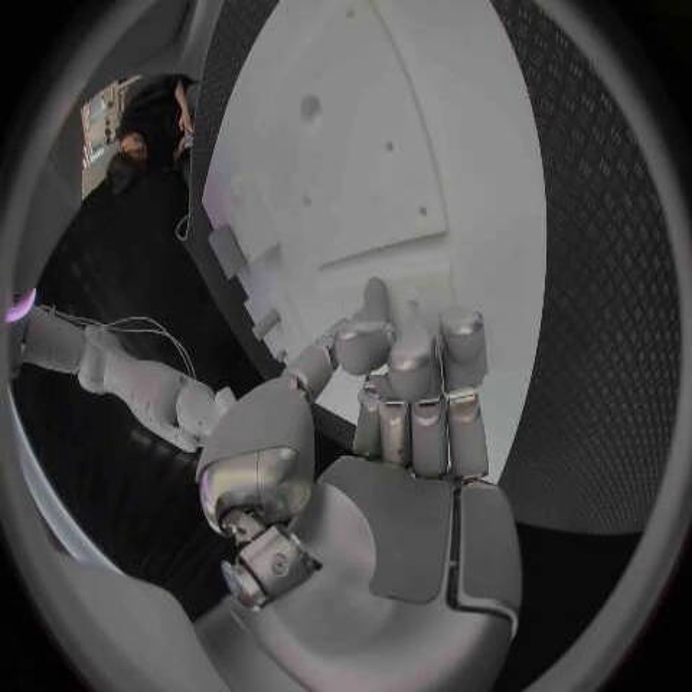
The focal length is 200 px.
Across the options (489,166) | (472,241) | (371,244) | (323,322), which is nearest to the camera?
(489,166)

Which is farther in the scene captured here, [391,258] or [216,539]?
[216,539]

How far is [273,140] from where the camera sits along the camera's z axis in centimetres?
11.0

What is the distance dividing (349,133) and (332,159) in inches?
0.70

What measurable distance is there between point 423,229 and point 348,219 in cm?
4.8

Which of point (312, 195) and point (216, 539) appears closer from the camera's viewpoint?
point (312, 195)

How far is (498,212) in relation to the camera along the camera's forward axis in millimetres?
65

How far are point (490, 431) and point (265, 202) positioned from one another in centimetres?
25.8

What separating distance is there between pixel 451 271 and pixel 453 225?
21mm

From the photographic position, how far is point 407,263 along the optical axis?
0.11m

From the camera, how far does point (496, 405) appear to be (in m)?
0.12

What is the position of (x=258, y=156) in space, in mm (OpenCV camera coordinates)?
(-76, -129, 126)

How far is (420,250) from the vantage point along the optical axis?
101 mm

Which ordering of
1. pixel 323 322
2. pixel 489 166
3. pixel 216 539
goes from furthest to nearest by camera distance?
1. pixel 216 539
2. pixel 323 322
3. pixel 489 166

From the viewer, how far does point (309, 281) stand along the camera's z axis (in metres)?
0.18

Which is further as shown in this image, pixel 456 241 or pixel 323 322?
pixel 323 322

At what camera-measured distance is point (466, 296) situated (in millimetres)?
97

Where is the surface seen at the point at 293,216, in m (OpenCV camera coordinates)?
(-0.045, -0.084, 0.143)

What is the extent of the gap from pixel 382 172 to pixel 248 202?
0.421ft

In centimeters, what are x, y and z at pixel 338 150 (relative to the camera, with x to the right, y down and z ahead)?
(-0.6, -8.8, 8.9)

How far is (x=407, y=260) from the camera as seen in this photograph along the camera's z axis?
0.361 ft

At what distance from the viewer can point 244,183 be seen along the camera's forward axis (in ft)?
0.45

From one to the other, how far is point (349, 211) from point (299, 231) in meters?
0.06
